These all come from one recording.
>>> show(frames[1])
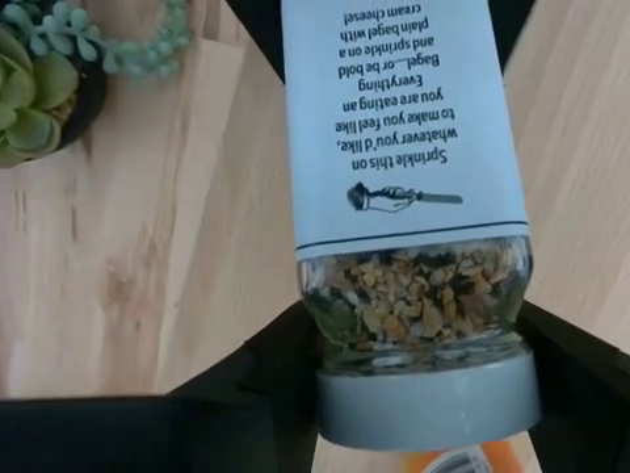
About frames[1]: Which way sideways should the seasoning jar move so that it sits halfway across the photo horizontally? left
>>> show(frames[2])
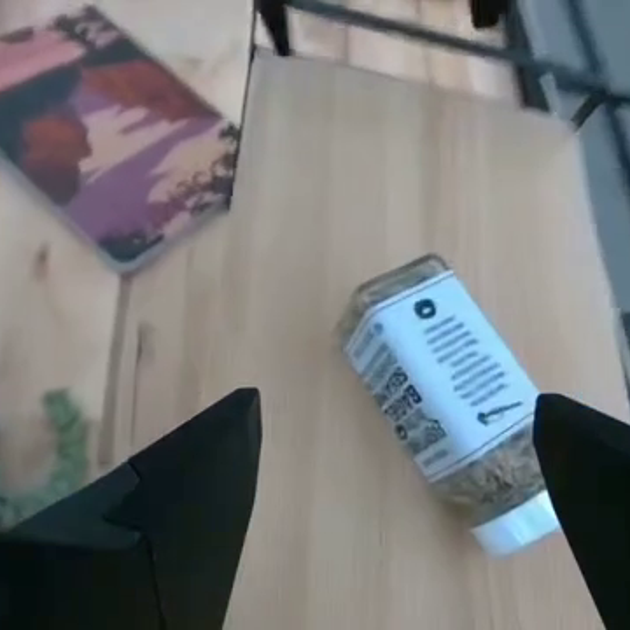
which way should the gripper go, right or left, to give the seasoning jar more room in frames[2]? left
